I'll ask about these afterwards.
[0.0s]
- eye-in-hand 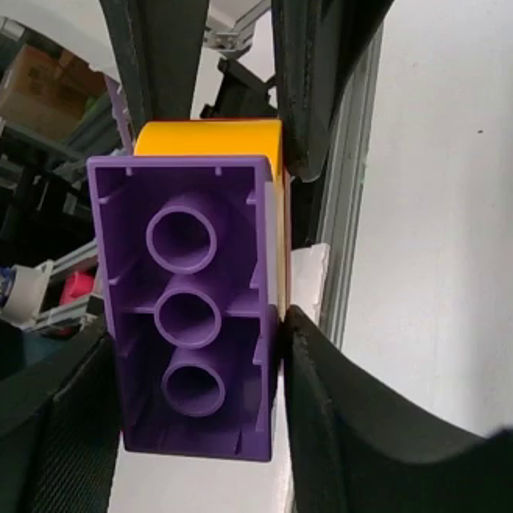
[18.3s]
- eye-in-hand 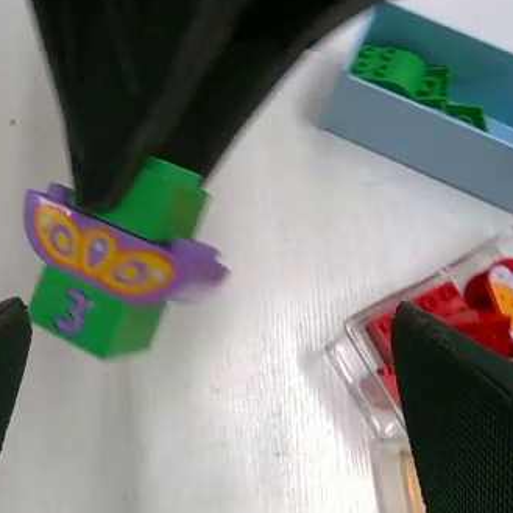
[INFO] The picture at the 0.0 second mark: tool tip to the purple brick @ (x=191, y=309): 0.026 meters
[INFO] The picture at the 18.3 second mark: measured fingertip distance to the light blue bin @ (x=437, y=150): 0.325 meters
